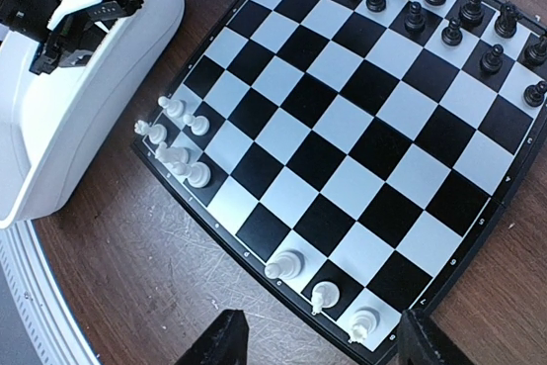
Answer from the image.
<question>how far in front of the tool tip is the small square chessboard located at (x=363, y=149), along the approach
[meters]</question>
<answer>I'd say 0.143 m.</answer>
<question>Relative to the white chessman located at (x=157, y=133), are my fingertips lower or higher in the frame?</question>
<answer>In the frame, the fingertips appear lower than the white chessman located at (x=157, y=133).</answer>
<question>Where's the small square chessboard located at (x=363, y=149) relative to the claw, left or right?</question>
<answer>The answer is right.</answer>
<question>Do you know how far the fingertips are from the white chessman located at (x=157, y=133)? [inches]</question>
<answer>Something like 9.0 in.</answer>
